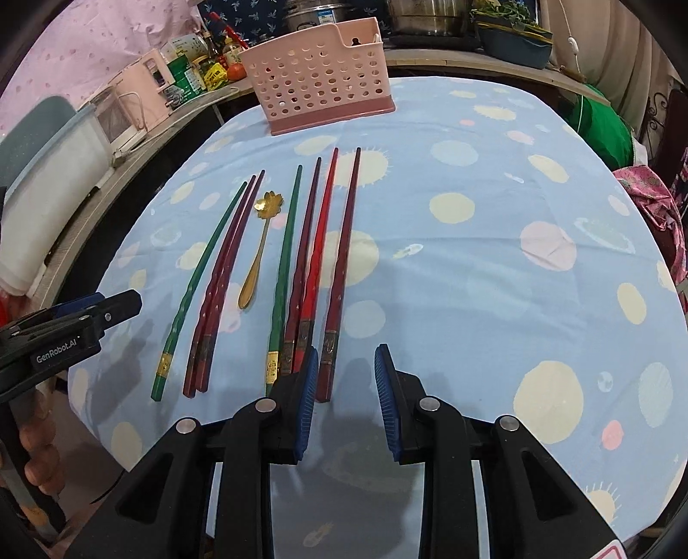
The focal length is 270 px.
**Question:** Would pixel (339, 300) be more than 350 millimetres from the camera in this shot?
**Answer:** no

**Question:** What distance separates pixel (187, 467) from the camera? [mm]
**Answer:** about 44 millimetres

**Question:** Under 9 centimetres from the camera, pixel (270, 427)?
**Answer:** yes

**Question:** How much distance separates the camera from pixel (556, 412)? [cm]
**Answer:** about 9.7 centimetres

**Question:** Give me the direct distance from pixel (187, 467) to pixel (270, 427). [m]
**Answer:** about 0.027 metres

